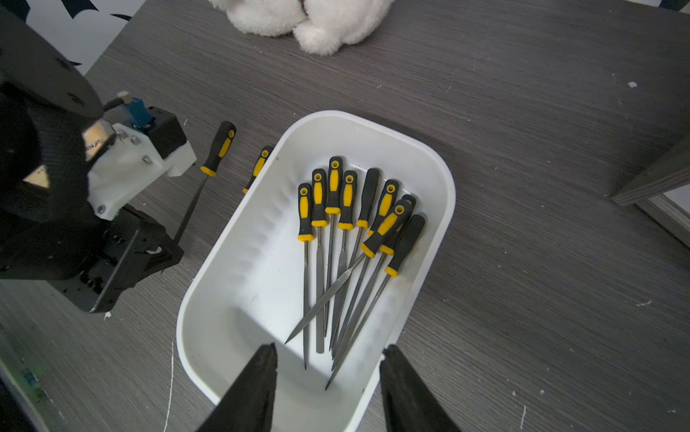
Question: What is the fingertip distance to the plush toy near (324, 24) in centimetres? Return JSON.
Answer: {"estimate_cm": 32.5}

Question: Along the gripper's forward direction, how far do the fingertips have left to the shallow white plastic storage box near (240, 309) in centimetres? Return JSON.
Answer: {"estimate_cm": 12.3}

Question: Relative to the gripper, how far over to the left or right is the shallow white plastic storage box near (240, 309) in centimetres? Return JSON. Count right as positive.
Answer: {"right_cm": -9.7}

